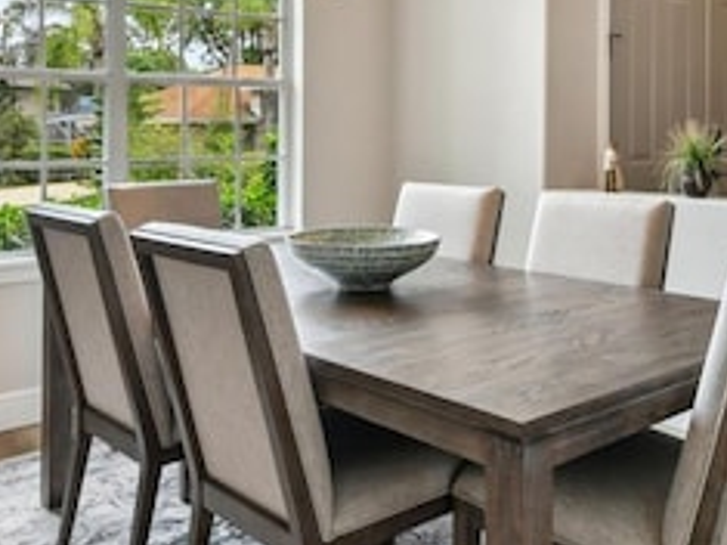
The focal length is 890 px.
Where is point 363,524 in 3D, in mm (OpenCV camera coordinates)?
(7, 484, 1837)

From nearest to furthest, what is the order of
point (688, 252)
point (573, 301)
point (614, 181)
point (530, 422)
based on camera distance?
point (530, 422) → point (573, 301) → point (688, 252) → point (614, 181)

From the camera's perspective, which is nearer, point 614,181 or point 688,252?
point 688,252

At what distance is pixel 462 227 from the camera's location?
3088mm

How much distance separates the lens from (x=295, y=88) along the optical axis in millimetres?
4442

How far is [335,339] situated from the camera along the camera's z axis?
1.98 m

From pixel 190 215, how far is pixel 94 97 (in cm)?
94

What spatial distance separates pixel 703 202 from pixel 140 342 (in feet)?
7.42

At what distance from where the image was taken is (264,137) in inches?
175

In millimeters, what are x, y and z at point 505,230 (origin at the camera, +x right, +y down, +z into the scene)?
(704, -217, 4304)

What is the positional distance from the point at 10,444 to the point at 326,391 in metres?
2.18

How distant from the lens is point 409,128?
15.4ft

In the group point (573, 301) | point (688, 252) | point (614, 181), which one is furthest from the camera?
point (614, 181)

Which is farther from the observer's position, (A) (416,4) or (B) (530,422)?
(A) (416,4)

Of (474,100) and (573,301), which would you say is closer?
(573,301)

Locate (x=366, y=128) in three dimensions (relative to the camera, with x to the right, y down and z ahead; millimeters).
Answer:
(27, -781, 4687)

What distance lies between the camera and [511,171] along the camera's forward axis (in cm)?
422

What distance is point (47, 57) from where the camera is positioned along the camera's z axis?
12.2 ft

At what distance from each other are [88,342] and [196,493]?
25.0 inches

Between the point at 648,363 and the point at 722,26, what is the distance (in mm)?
4039

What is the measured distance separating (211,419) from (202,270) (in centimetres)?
37

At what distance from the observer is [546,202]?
2.87m

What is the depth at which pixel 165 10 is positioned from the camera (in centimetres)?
401
